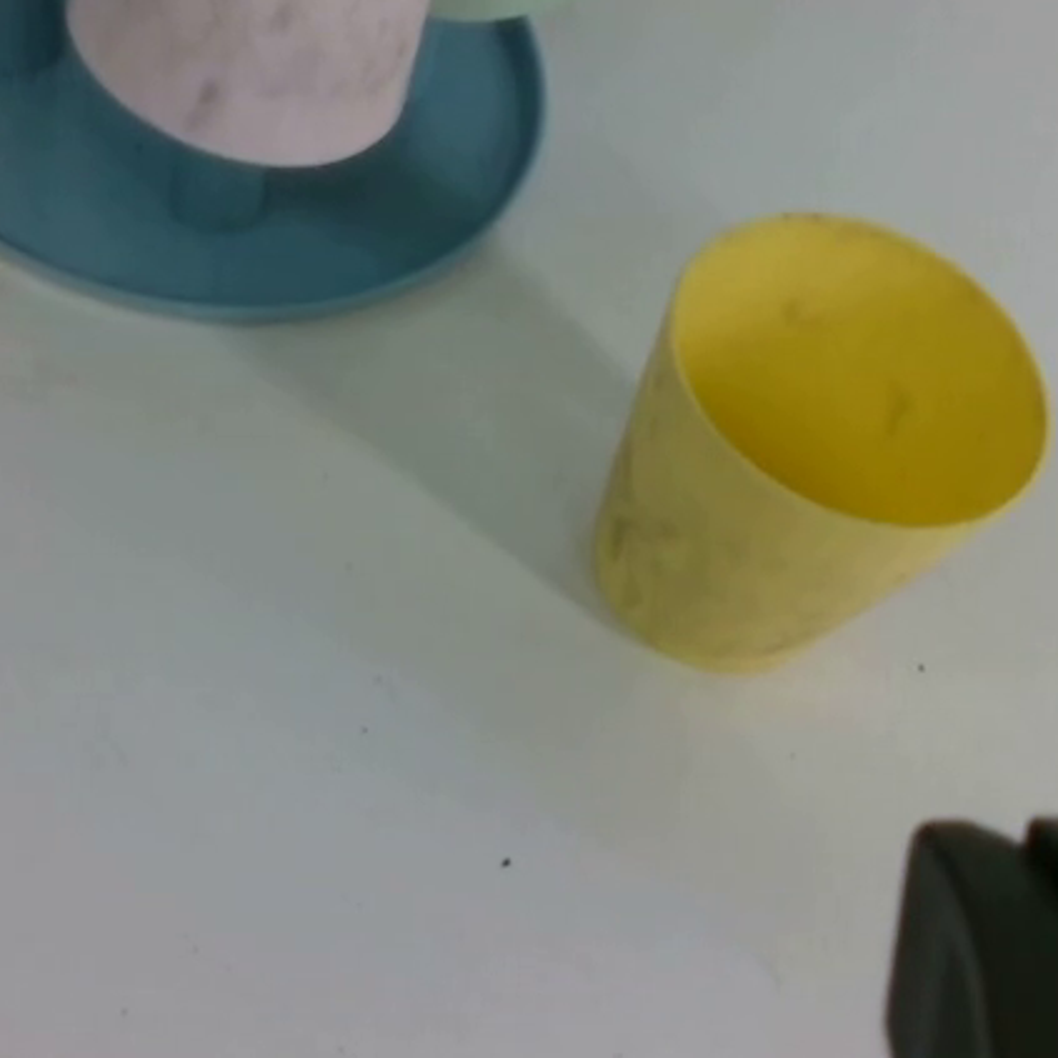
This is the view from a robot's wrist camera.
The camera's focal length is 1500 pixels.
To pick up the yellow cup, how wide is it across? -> 10.0 centimeters.
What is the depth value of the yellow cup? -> 34.0 centimeters.
